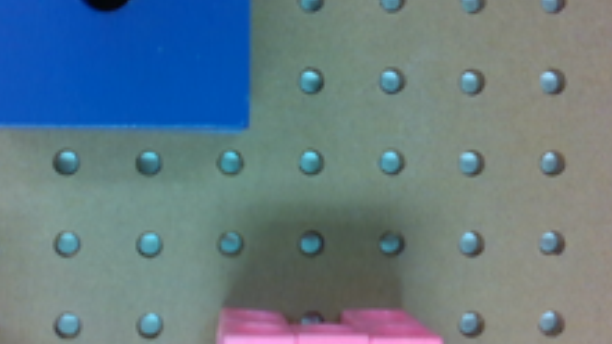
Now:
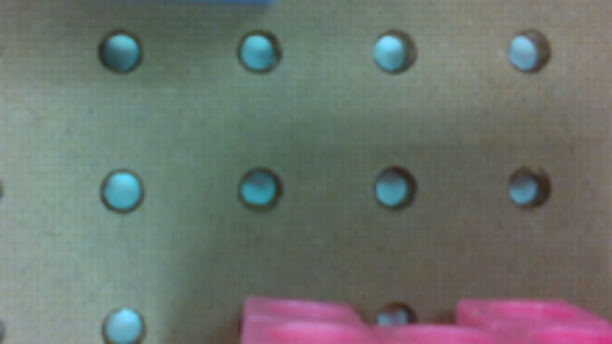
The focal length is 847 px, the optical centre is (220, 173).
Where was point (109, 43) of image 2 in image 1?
[142, 156]
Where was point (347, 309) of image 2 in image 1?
[279, 315]
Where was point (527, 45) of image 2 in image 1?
[393, 156]
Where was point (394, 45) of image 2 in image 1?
[312, 157]
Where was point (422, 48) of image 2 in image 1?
[327, 160]
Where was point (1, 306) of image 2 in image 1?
[79, 311]
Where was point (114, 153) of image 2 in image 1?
[145, 223]
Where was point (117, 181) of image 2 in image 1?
[146, 238]
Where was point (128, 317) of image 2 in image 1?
[153, 318]
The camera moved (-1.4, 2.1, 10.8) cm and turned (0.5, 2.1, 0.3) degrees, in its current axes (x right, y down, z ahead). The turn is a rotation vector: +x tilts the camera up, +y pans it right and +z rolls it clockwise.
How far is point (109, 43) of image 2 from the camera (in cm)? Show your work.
Match in image 1: (142, 156)
Lens distortion: small
Corrected for the turn = (142, 156) rotated by (-0.5, -2.1, -0.3) degrees = (111, 164)
Shift in y = 164 - 43 = 121 px
Pixels from centre = 164 - 173 = -9 px
Depth = (focal length * move down - pixels from centre * move ahead) / shift = (847 * 2.1 - (-9) * 10.8) / 121 = (1778.7 - (-97.2)) / 121 = 1875.9 / 121 = 15.5 cm
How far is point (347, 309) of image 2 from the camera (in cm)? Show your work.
Match in image 1: (279, 315)
Lens distortion: small
Corrected for the turn = (279, 315) rotated by (-0.5, -2.1, -0.3) degrees = (249, 322)
Shift in x = 249 - 347 = -98 px
Pixels from centre = 249 - 220 = 29 px
Depth = (focal length * move right - pixels from centre * move ahead) / shift = (847 * (-1.4) - 29 * 10.8) / (-98) = (-1185.8 - 313.2) / (-98) = -1499 / (-98) = 15.3 cm
